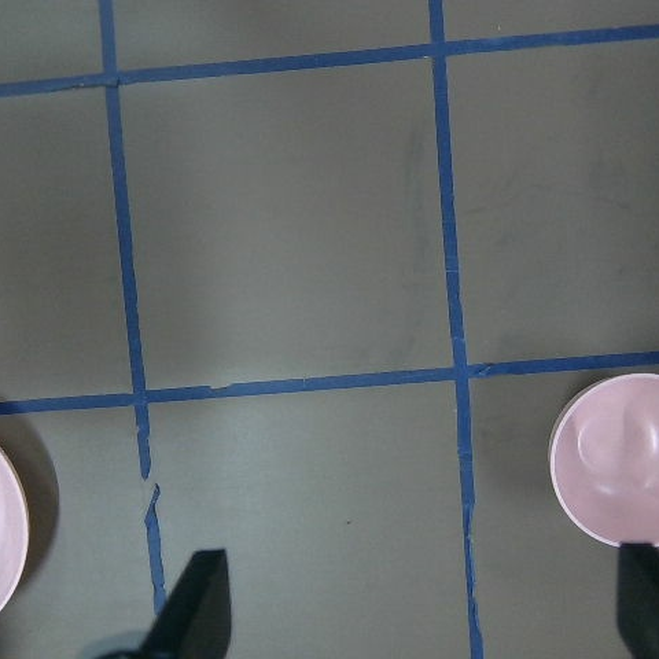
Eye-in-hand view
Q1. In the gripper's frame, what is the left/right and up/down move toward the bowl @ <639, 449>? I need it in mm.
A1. right 186mm / down 64mm

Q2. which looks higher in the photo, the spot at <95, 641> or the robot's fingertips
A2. the robot's fingertips

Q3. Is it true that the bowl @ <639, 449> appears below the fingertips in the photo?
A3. no

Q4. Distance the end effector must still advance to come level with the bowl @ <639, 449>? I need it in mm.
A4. 315mm

